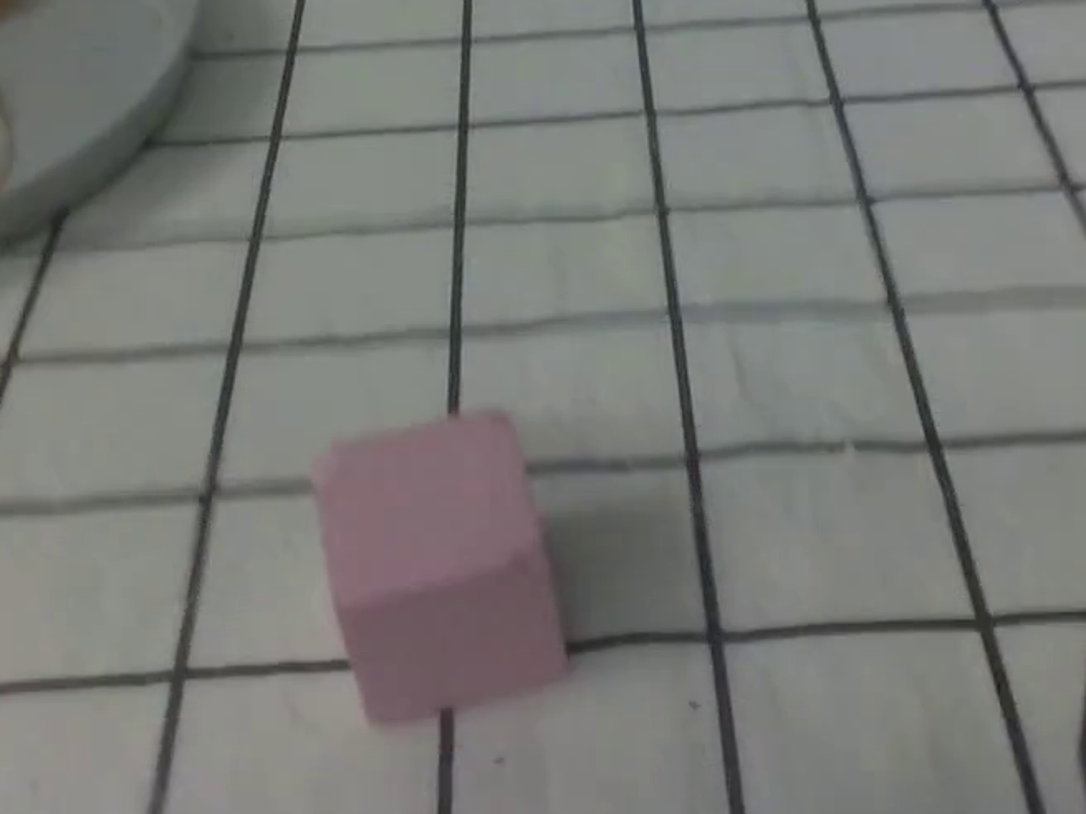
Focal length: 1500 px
The estimate for the length of the pink cube located at (441, 576) is 0.048 m.
The pink cube located at (441, 576) lies at roughly 0.236 m from the camera.
The true width of the pink cube located at (441, 576) is 0.033 m.
